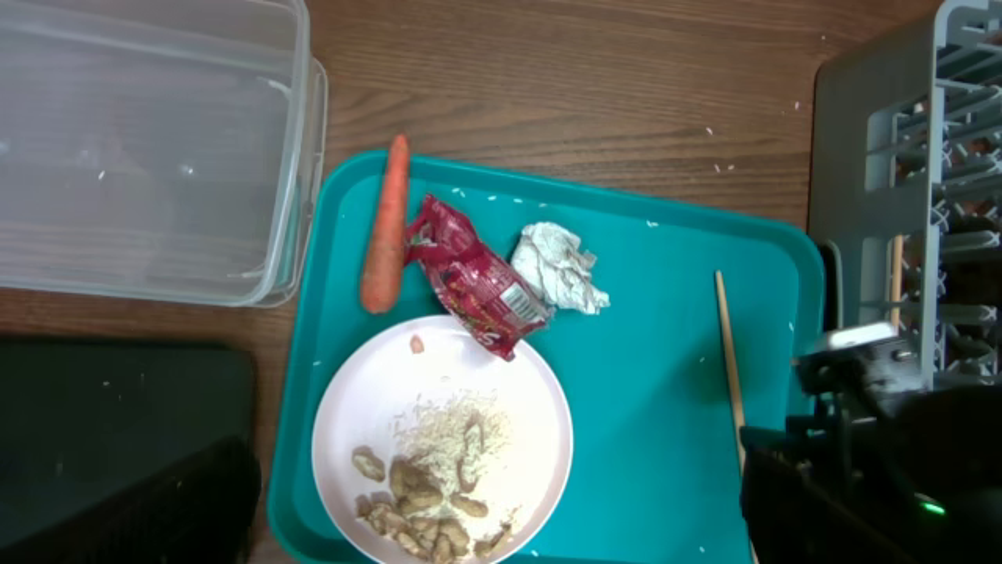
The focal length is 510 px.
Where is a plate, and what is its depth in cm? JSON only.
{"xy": [392, 378], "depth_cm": 37.5}
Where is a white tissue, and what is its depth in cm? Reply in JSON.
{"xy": [551, 265], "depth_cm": 36.4}
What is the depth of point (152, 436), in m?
0.349
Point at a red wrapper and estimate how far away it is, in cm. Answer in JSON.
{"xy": [481, 290], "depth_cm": 37.5}
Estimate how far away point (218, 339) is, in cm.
36.4
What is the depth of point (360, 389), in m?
0.369
